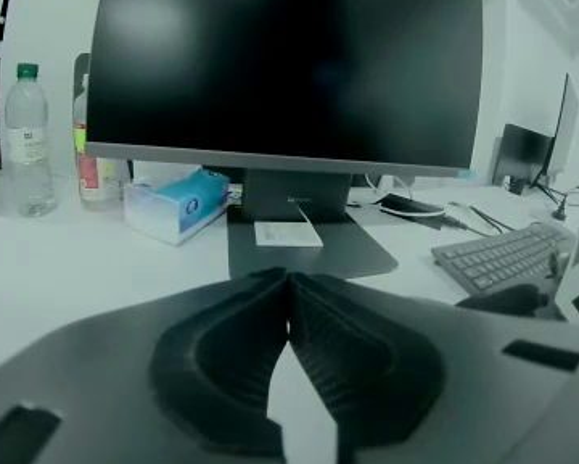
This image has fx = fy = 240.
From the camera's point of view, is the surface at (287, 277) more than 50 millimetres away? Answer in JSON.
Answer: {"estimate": true}
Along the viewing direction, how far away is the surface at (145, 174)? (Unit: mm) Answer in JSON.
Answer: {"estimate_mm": 301}
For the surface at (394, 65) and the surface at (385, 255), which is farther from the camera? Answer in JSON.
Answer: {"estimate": "surface at (385, 255)"}
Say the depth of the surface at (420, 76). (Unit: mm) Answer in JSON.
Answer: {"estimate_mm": 247}
